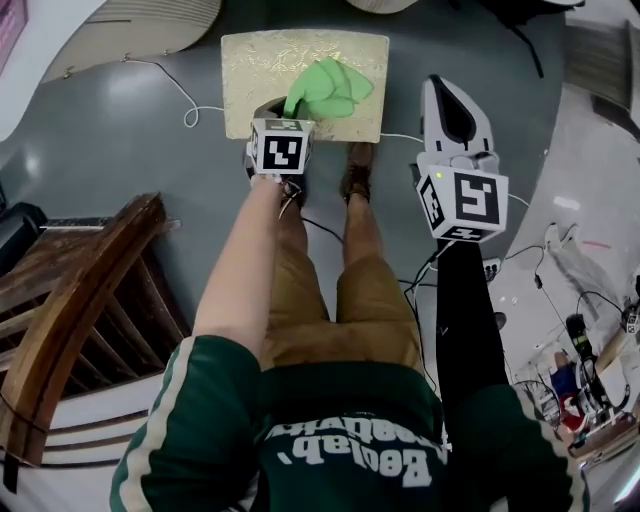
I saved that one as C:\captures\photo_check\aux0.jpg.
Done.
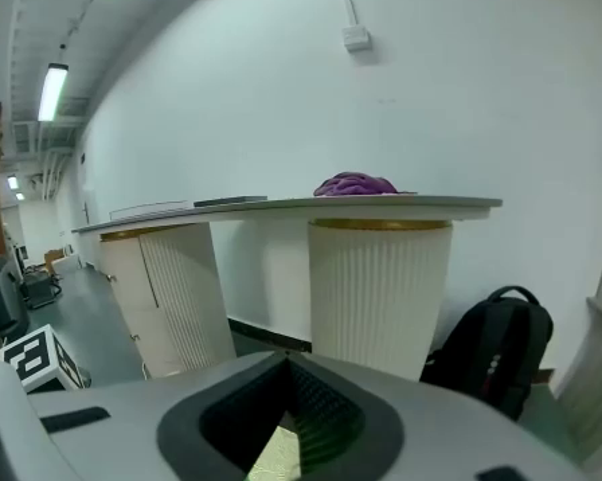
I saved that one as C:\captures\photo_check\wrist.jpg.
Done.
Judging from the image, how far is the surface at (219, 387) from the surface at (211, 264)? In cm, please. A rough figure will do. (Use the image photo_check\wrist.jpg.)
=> 69 cm
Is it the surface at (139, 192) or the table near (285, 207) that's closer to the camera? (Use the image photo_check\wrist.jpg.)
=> the table near (285, 207)
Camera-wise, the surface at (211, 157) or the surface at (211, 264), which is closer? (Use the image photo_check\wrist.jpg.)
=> the surface at (211, 264)
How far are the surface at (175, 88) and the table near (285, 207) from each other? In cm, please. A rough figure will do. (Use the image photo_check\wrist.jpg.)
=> 132 cm
